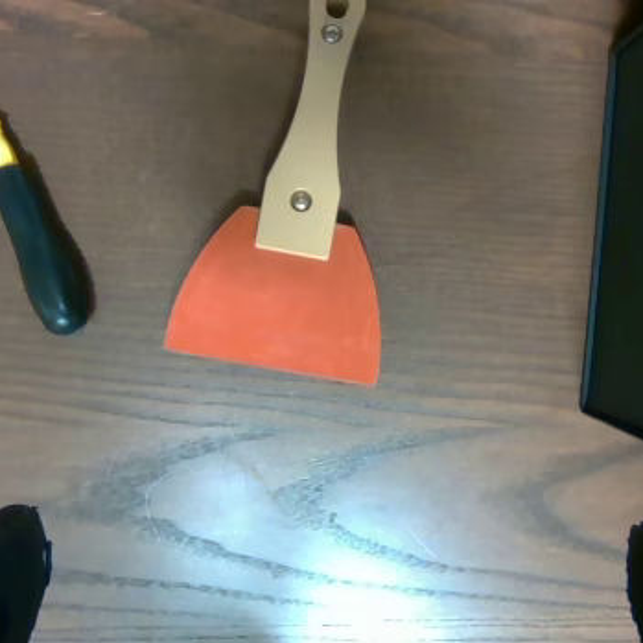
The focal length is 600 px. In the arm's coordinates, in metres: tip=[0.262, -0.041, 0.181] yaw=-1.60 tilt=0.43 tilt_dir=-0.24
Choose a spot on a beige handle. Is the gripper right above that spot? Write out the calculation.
Beige handle: at (303, 187)
Spot straight below the gripper: (300, 388)
Error right in the picture ≈ -0.001 m
Error up in the picture ≈ 0.092 m
Picture right, in the arm's axes = (cos(yaw), sin(yaw)) = (cos(-1.60), sin(-1.60)) = (-0.029, -1.000)
Picture up, in the arm's axes = (-sin(yaw), cos(yaw)) = (1.000, -0.029)
Move = error right × picture right + error up × picture up = -0.001 × (-0.029, -1.000) + 0.092 × (1.000, -0.029) = (0.092, -0.002) m
Goal = tip + move = (0.262, -0.041) + (0.092, -0.002) = (0.354, -0.043) m
Distance to move = √(0.092² + (-0.002)²) = 0.092 m
Lined up (within 0.02 m)? 0.092 ≥ 0.02, so no
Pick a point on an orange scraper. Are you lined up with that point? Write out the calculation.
Orange scraper: at (277, 297)
Spot straight below the gripper: (300, 388)
Error right in the picture ≈ -0.011 m
Error up in the picture ≈ 0.044 m
Picture right, in the arm's axes = (cos(yaw), sin(yaw)) = (cos(-1.60), sin(-1.60)) = (-0.029, -1.000)
Picture up, in the arm's axes = (-sin(yaw), cos(yaw)) = (1.000, -0.029)
Move = error right × picture right + error up × picture up = -0.011 × (-0.029, -1.000) + 0.044 × (1.000, -0.029) = (0.044, 0.010) m
Goal = tip + move = (0.262, -0.041) + (0.044, 0.010) = (0.306, -0.031) m
Distance to move = √(0.044² + 0.010²) = 0.045 m
Lined up (within 0.02 m)? 0.045 ≥ 0.02, so no
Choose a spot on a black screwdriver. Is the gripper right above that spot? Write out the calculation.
Black screwdriver: at (56, 282)
Spot straight below the gripper: (300, 388)
Error right in the picture ≈ -0.106 m
Error up in the picture ≈ 0.048 m
Picture right, in the arm's axes = (cos(yaw), sin(yaw)) = (cos(-1.60), sin(-1.60)) = (-0.029, -1.000)
Picture up, in the arm's axes = (-sin(yaw), cos(yaw)) = (1.000, -0.029)
Move = error right × picture right + error up × picture up = -0.106 × (-0.029, -1.000) + 0.048 × (1.000, -0.029) = (0.051, 0.105) m
Goal = tip + move = (0.262, -0.041) + (0.051, 0.105) = (0.313, 0.064) m
Distance to move = √(0.051² + 0.105²) = 0.117 m
Lined up (within 0.02 m)? 0.117 ≥ 0.02, so no
